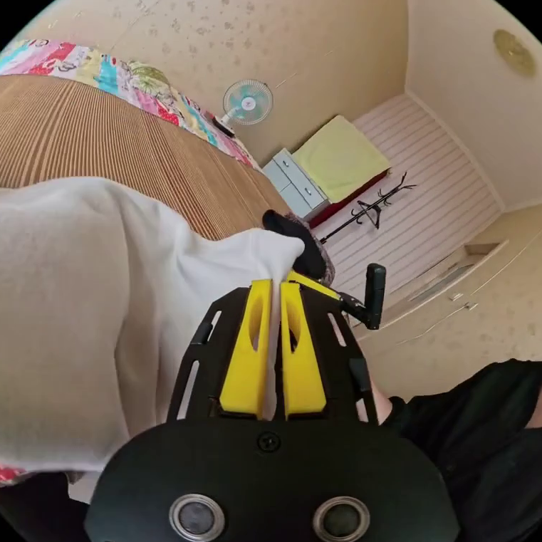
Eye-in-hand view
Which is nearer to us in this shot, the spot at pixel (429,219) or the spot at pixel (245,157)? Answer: spot at pixel (245,157)
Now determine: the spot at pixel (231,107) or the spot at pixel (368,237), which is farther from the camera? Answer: spot at pixel (368,237)
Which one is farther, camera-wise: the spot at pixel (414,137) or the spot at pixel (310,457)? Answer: spot at pixel (414,137)
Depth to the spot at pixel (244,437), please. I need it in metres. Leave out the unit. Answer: 0.04
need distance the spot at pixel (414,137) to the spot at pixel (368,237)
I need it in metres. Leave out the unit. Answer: 1.61
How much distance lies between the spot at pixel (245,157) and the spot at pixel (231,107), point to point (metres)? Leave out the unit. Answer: 0.45
